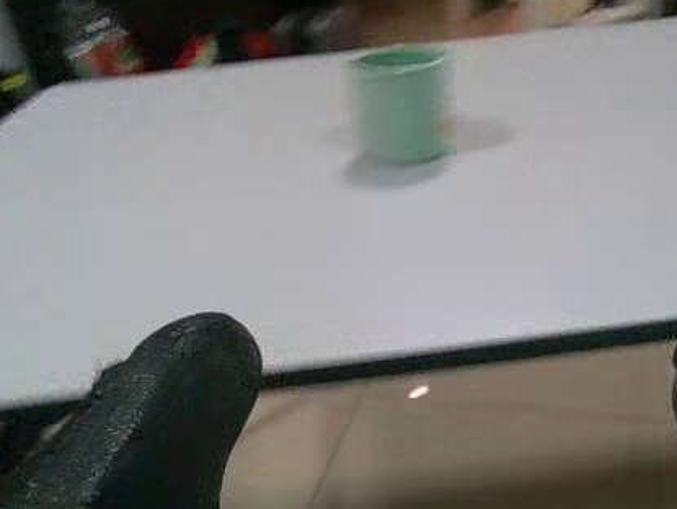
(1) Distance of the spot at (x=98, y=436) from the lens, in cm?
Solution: It's 6.9 cm away.
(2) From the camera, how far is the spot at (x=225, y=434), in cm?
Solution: 8.7 cm from the camera.
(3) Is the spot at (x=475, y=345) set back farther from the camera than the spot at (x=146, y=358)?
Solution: yes
